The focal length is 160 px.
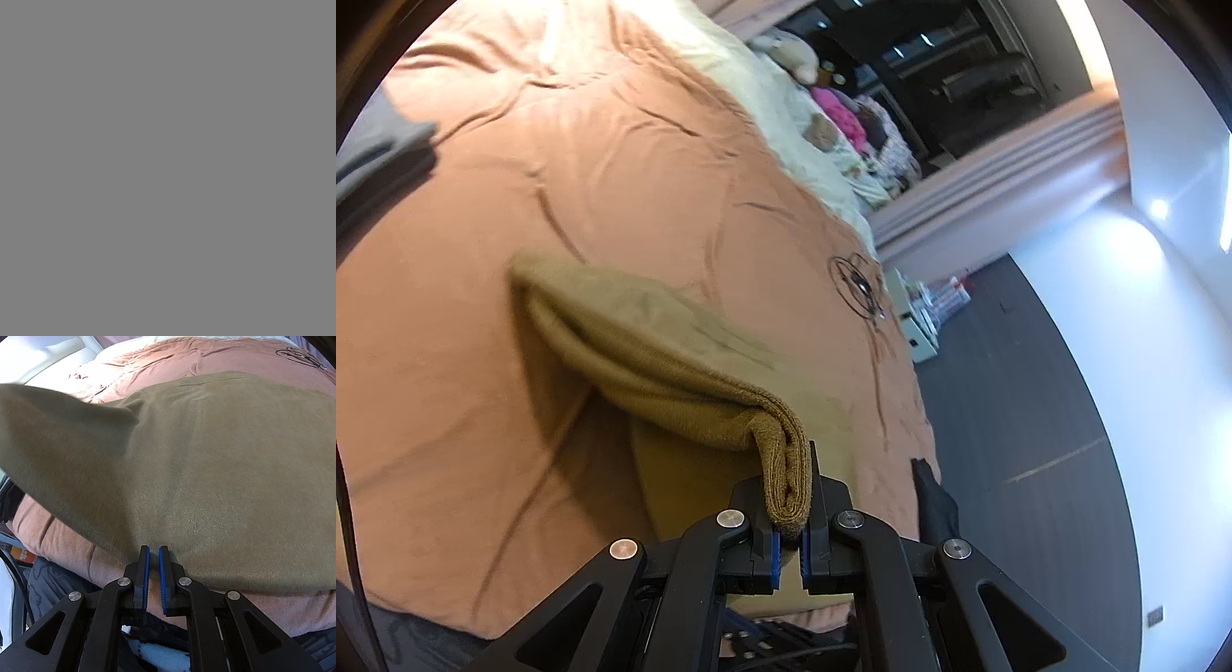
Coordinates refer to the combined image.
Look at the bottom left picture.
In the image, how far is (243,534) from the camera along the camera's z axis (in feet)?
0.355

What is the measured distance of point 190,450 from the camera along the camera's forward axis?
156mm

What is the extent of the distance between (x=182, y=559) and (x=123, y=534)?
5.1 cm

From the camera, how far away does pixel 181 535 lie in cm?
12.3

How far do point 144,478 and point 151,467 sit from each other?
0.013 metres

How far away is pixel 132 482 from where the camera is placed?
152 mm

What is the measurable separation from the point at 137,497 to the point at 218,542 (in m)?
0.078

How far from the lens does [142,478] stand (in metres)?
0.153

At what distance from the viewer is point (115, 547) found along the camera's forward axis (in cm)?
12.1

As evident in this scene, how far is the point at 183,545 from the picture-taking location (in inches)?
4.69

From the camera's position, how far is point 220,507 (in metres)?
0.123

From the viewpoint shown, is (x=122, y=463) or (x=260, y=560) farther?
(x=122, y=463)

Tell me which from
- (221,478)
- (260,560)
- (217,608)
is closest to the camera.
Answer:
(217,608)

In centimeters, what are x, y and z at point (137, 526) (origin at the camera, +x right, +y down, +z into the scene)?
(-2.4, 1.9, 13.3)

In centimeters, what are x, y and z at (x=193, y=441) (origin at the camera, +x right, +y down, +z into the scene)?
(2.7, -6.4, 16.1)

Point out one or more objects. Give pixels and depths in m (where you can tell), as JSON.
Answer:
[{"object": "salmon bedspread", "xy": [181, 359]}, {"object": "olive-tan cloth", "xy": [207, 478], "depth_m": 0.138}, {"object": "cable", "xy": [0, 550]}]

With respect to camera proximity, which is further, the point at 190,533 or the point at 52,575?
the point at 52,575

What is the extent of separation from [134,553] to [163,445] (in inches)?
4.35
